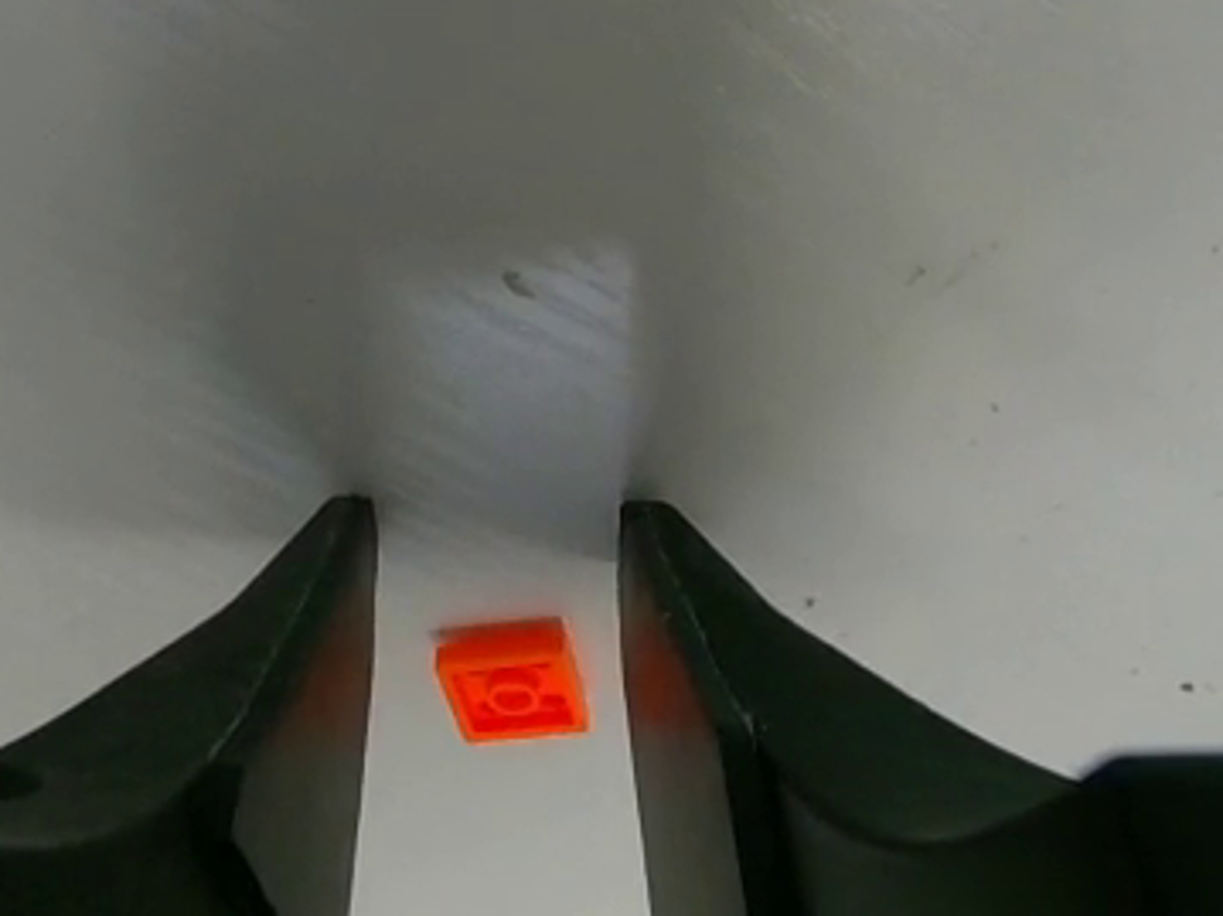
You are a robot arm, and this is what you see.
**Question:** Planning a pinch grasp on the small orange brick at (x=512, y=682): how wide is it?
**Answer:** 1.6 cm.

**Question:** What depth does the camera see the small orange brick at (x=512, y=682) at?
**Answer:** 16.1 cm.

